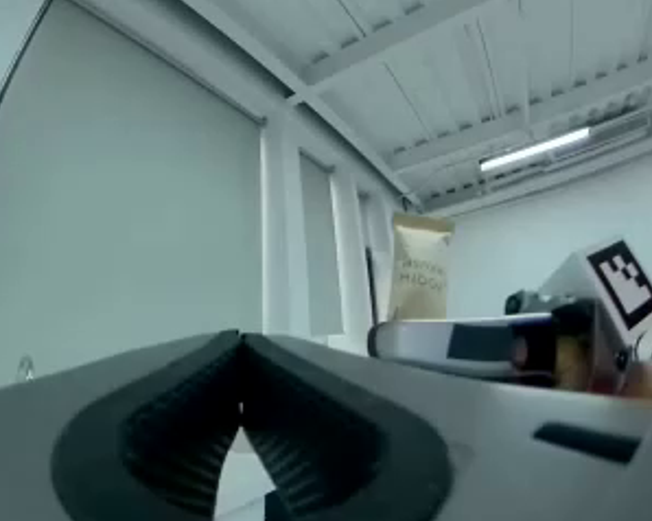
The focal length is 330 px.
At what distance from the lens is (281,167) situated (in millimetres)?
2065

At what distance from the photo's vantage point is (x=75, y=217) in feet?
3.204

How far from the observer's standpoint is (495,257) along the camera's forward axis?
16.723 feet

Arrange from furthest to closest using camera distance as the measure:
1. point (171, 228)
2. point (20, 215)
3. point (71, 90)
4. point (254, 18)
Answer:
point (254, 18)
point (171, 228)
point (71, 90)
point (20, 215)

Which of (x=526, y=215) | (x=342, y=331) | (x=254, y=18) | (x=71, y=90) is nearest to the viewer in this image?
(x=71, y=90)

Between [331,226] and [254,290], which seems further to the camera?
[331,226]

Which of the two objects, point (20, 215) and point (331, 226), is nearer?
point (20, 215)

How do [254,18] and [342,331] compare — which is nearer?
[254,18]

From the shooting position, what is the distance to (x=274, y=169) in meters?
2.082

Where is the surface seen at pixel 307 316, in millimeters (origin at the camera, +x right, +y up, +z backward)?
(-104, -329, -2003)

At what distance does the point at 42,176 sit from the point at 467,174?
15.555 feet

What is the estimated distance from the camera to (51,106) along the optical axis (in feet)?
2.849

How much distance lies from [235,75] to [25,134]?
126.8cm

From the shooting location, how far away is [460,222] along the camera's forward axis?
535.9 centimetres

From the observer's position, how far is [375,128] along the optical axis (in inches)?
121.83

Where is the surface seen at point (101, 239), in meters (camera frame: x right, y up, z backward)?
(-0.840, 0.042, -1.074)

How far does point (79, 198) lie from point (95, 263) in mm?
260

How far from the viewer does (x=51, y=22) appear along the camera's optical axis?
2.687ft

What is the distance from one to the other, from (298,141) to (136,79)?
1.434 meters

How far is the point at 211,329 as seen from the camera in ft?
5.096

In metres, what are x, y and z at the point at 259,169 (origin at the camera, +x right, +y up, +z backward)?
(-0.427, 0.591, -2.085)

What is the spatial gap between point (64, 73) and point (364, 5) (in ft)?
5.767

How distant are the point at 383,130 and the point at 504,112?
1294 mm
